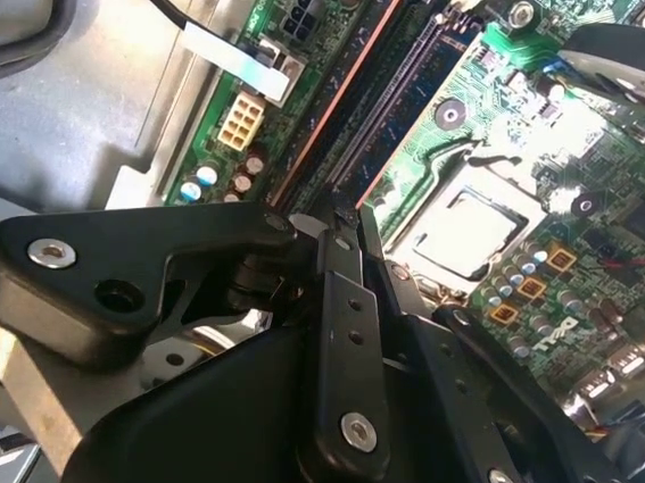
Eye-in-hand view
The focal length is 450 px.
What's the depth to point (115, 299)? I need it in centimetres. 7.2
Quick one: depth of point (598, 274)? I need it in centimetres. 21.1
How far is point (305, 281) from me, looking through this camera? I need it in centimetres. 10.9
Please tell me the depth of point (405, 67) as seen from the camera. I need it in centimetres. 15.3
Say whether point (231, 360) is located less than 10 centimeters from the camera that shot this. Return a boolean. True
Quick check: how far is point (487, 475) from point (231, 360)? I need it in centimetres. 4.3
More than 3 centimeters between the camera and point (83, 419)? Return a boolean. True
